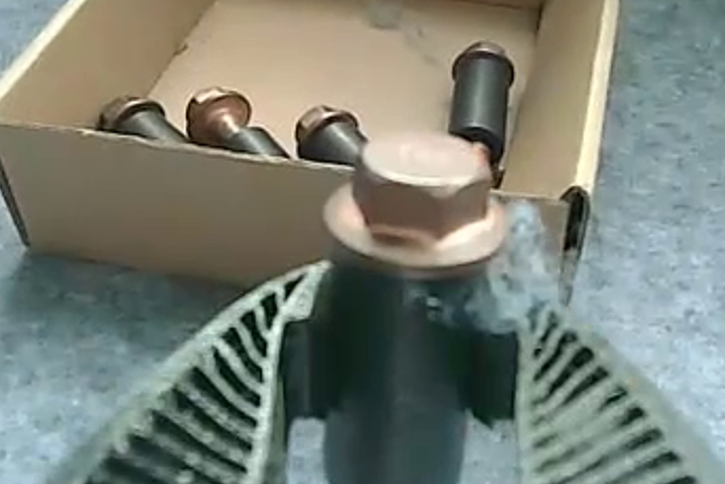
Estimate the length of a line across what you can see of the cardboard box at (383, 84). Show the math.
True size: about 15.3 cm
Opposite edges: (37, 37), (602, 115)
Size in pixels = sqrt((602 - 37)^2 + (115 - 37)^2) = 570 px
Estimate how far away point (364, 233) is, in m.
0.108
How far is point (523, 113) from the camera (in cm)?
30.6
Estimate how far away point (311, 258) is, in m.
0.245
